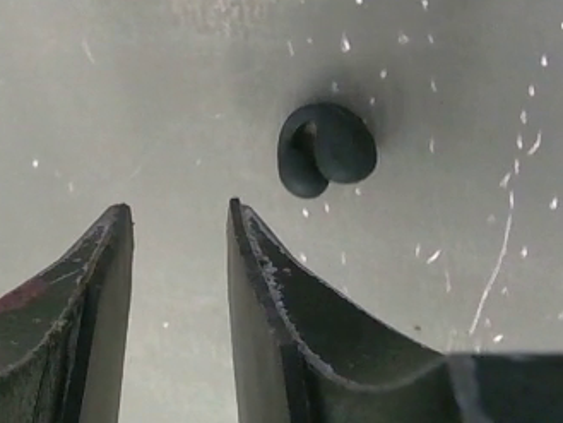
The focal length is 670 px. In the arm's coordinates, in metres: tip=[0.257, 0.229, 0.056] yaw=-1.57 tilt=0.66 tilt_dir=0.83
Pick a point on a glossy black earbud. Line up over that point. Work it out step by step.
Glossy black earbud: at (324, 146)
Going straight down, the gripper lands at: (261, 143)
Gap right in the image ≈ 0.020 m
Gap up in the image ≈ 0.008 m
Image right, in the arm's axes = (cos(yaw), sin(yaw)) = (cos(-1.57), sin(-1.57)) = (0.001, -1.000)
Image up, in the arm's axes = (-sin(yaw), cos(yaw)) = (1.000, 0.001)
Move = gap right * image right + gap up * image up = 0.020 * (0.001, -1.000) + 0.008 * (1.000, 0.001) = (0.008, -0.020) m
New position = tip + move = (0.257, 0.229) + (0.008, -0.020) = (0.265, 0.209) m
Distance to move = sqrt(0.008^2 + (-0.020)^2) = 0.022 m
Lined up before the move (within 0.02 m)? 0.022 >= 0.02, so no
